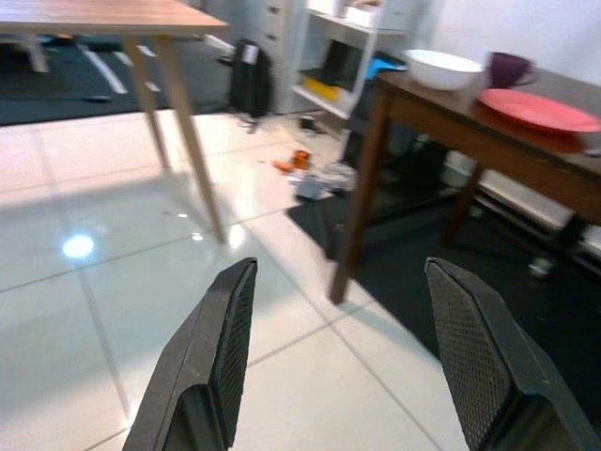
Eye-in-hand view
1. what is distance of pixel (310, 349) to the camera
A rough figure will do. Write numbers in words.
One hundred one centimetres
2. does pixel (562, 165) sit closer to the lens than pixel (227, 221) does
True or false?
True
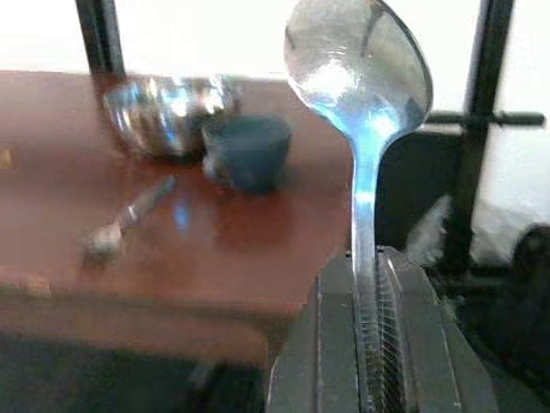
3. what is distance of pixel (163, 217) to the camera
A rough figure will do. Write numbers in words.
Forty-eight centimetres
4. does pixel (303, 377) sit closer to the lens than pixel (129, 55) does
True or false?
True
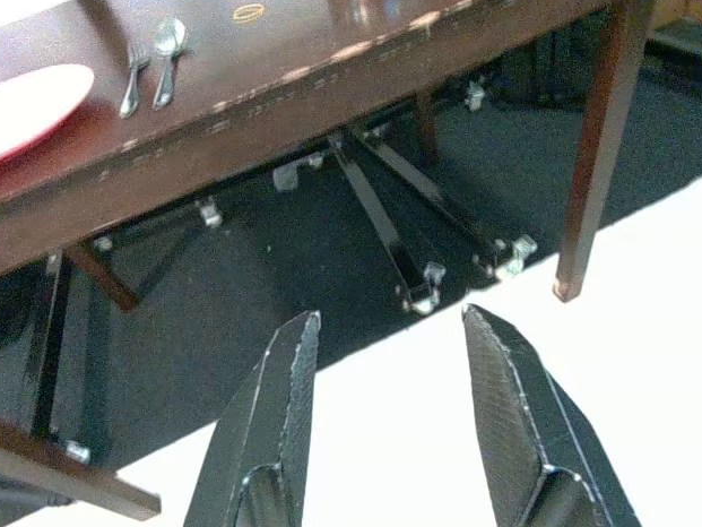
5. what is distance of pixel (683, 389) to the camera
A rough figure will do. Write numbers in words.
Eighty-three centimetres
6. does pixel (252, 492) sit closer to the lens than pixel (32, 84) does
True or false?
True
